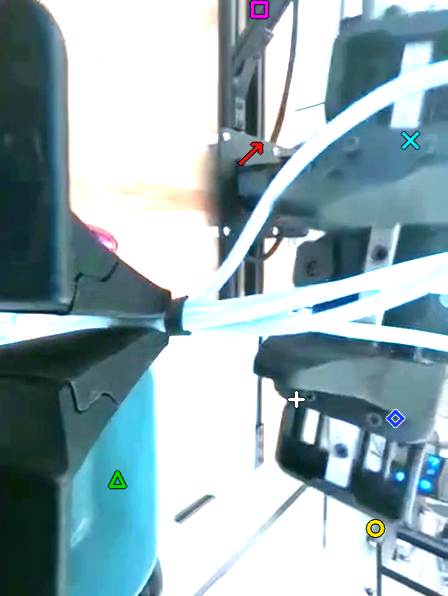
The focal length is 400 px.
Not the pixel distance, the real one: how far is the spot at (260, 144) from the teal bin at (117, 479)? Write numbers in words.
Forty centimetres.
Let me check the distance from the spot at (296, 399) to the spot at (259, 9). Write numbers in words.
Forty-three centimetres.
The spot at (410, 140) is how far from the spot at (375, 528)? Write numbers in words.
Four hundred seventy-nine centimetres.
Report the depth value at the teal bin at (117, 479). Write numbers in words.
Thirty-five centimetres.
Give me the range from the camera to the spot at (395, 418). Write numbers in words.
Fourteen centimetres.
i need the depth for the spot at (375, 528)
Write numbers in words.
Four hundred six centimetres.
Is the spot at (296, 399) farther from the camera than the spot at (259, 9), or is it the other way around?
The spot at (259, 9).
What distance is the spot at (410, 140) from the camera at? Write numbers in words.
Twelve centimetres.
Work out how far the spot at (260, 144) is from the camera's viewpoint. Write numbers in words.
Forty-nine centimetres.
